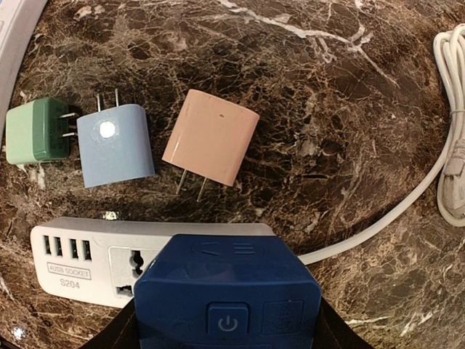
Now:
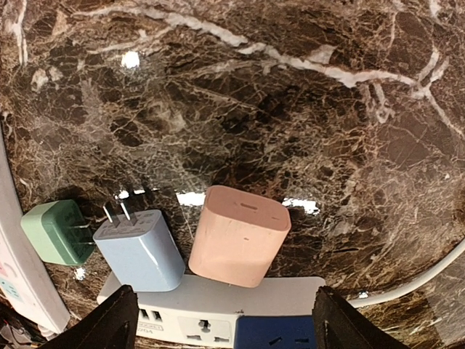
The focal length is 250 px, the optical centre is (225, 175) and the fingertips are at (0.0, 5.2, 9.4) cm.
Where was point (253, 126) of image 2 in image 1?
[235, 52]
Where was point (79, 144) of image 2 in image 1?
[96, 57]
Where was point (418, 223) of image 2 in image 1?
[379, 158]
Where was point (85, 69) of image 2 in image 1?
[124, 8]
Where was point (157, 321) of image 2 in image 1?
[86, 260]
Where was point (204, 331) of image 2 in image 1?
[135, 274]
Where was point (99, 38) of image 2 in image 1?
out of view
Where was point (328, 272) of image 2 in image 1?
[300, 205]
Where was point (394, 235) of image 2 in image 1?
[359, 167]
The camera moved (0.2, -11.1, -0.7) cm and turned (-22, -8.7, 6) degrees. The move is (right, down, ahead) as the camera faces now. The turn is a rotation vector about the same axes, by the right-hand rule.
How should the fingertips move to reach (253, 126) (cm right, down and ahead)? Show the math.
Same point in image 1: (235, 52)
Lens distortion: too large to triangulate
Depth ≈ 11.6 cm
Right of the camera = (x - centre x) × depth / focal length = (253 - 225) × 11.6 / 250 = 1.3 cm
Down from the camera = (y - centre y) × depth / focal length = (126 - 175) × 11.6 / 250 = -2.3 cm
From the fingertips = (right, down, depth) - fingertips = (1.3, -2.3, 11.6) - (0.0, 5.2, 9.4) = (1.3, -7.5, 2.2) cm
Is that point where the fingertips would close? no
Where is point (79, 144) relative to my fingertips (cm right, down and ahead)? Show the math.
Same point in image 1: (96, 57)
Lens distortion: too large to triangulate
Depth ≈ 12.9 cm
Right of the camera ≈ -8.6 cm
Down from the camera ≈ -1.8 cm
From the fingertips = (right, down, depth) - fingertips = (-8.6, -1.8, 12.9) - (0.0, 5.2, 9.4) = (-8.6, -7.0, 3.5) cm
Is that point where the fingertips would close? no
